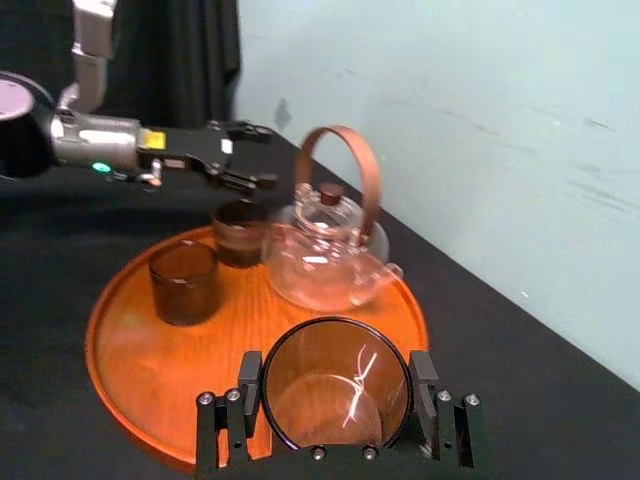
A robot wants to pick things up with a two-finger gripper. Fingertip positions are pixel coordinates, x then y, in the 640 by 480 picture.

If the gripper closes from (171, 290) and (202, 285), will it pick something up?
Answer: No

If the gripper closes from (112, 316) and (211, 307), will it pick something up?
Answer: No

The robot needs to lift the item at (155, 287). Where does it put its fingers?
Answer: [[140, 289], [229, 278]]

